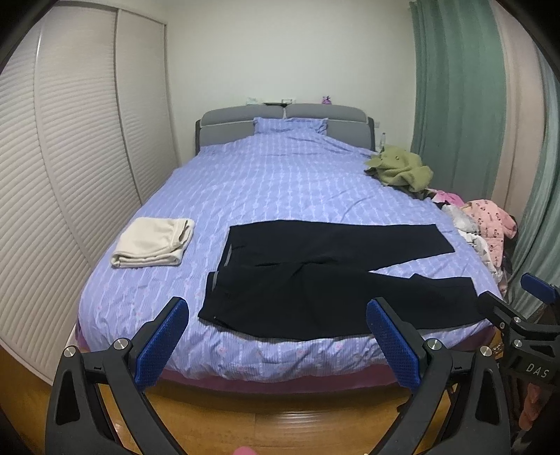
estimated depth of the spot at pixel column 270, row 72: 1.9 metres
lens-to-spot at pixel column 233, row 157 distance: 1.6 metres
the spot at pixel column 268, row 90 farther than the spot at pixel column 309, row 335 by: 1.5 metres
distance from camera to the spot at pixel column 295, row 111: 2.0 metres
